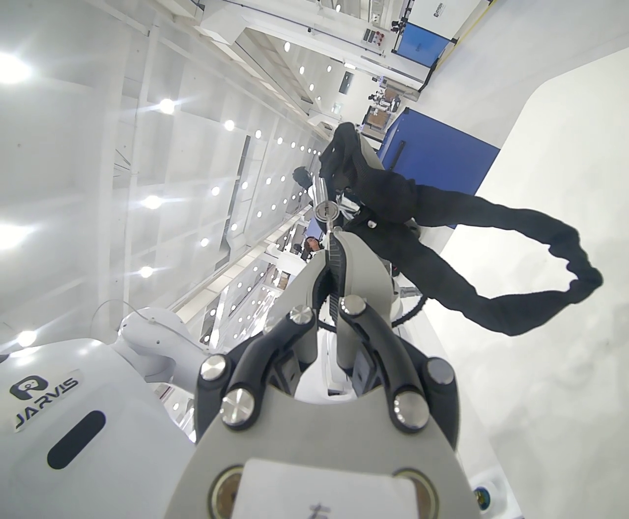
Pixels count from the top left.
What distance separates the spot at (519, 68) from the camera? 1.81 meters
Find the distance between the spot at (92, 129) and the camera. 2.38 meters
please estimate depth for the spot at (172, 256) 4.24 meters
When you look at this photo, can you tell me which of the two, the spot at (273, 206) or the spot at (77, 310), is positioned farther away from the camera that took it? the spot at (273, 206)
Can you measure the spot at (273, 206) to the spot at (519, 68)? 5.41 meters
